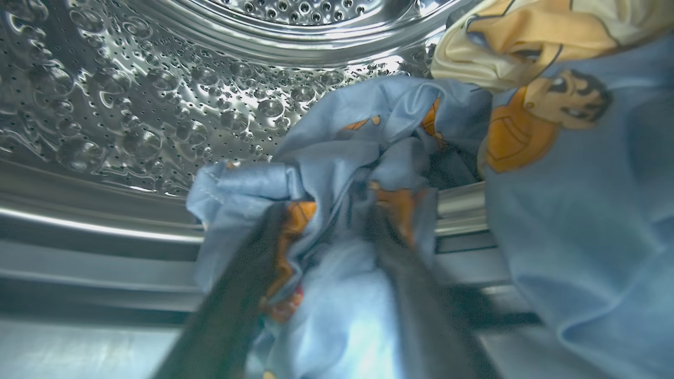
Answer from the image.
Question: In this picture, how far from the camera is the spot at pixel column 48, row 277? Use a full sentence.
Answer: From where the picture was taken, the spot at pixel column 48, row 277 is about 9.5 cm away.

